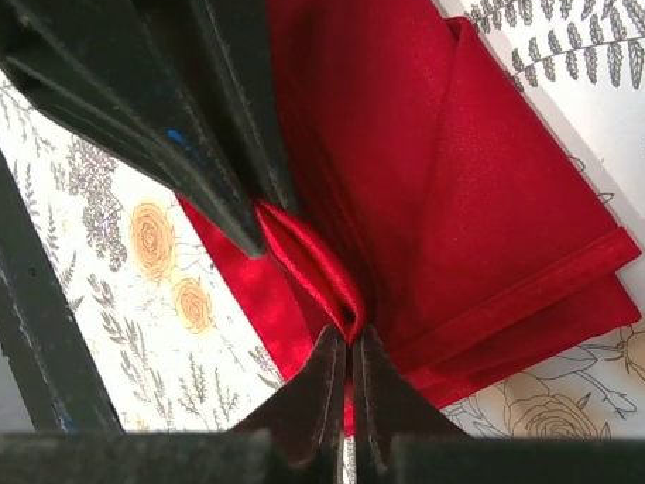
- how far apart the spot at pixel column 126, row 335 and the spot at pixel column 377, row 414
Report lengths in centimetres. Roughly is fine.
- about 26 cm
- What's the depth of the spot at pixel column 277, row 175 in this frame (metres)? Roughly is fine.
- about 0.15 m
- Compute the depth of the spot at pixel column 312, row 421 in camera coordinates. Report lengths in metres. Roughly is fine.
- about 0.08 m
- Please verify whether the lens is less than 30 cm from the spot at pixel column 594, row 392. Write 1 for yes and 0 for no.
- 1
